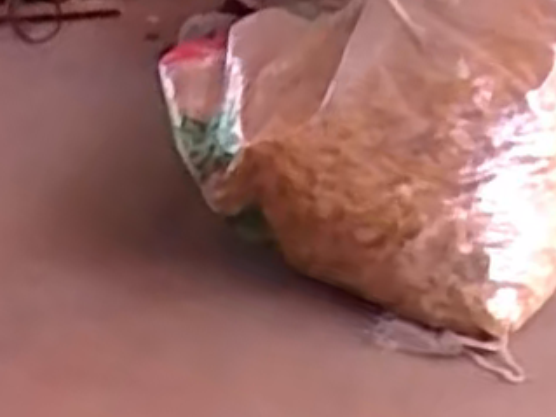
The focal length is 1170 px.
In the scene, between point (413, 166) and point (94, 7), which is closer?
point (413, 166)

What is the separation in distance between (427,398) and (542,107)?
1.033 ft

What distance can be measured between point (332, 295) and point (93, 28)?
1129 millimetres

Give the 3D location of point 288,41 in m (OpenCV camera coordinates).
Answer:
(0.013, -0.201, 1.413)

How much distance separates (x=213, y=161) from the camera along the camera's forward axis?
123.6 cm

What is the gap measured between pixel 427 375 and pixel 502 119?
0.263 m

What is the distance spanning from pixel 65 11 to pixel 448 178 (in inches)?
50.02

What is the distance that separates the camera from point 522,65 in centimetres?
120.0

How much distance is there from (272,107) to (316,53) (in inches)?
5.21

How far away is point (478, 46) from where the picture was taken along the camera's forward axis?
4.053 ft

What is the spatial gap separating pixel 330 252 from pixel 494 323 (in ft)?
0.599

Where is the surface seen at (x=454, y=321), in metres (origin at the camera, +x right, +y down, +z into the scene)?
(0.164, 0.106, 1.090)

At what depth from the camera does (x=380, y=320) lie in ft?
3.681

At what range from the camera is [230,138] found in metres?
1.220

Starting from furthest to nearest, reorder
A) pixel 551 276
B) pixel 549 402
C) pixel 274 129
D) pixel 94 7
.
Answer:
pixel 94 7
pixel 274 129
pixel 551 276
pixel 549 402

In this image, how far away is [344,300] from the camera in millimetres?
1216

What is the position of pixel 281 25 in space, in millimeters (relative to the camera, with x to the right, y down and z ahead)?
(4, -220, 1410)

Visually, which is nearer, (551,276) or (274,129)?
(551,276)

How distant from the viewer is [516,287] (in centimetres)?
107.5

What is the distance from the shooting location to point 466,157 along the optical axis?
1.138m

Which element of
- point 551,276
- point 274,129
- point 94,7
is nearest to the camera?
point 551,276

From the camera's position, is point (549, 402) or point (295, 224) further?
point (295, 224)

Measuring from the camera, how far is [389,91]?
1.236m
